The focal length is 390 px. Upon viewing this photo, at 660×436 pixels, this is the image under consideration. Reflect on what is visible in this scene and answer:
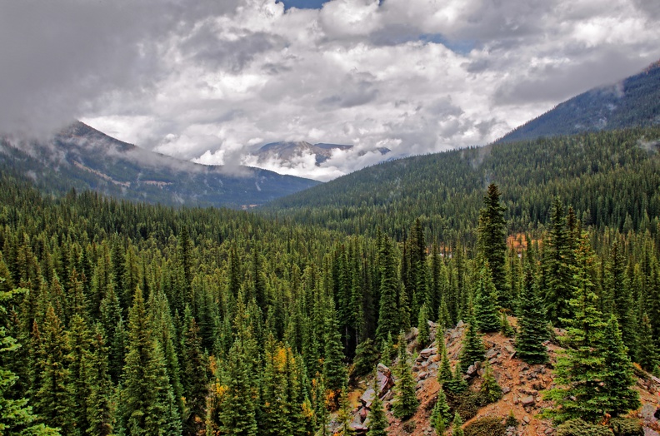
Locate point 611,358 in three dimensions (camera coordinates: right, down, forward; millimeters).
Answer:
(13095, 6538, 18297)

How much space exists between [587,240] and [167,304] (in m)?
65.2

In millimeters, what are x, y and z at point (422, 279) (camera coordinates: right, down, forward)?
(15085, 10170, 64375)

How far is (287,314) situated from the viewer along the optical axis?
77.6m

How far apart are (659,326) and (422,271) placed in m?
31.0

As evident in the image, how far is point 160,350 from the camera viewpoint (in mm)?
47562

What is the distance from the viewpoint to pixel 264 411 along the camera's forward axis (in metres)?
42.5

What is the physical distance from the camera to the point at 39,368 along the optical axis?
44.3 metres

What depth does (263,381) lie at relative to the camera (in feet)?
153

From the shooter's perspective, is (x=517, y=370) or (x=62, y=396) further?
(x=62, y=396)

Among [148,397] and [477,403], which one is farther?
[148,397]

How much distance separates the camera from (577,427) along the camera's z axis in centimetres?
1822

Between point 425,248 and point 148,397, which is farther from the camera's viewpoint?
point 425,248

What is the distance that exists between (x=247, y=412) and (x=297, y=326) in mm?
29384

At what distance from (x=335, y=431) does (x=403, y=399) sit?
45.3 ft

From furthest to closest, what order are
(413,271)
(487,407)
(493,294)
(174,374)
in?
(413,271) > (174,374) > (493,294) > (487,407)

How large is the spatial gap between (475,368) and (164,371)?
3161 centimetres

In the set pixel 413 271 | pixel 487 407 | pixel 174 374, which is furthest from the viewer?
pixel 413 271

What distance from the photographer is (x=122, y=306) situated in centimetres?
7762

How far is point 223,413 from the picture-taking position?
37094 millimetres

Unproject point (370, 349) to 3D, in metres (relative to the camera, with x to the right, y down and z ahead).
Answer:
(5.88, 19.20, 57.12)

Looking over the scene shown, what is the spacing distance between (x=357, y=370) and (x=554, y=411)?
39693 mm

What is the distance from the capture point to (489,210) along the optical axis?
40.7 m
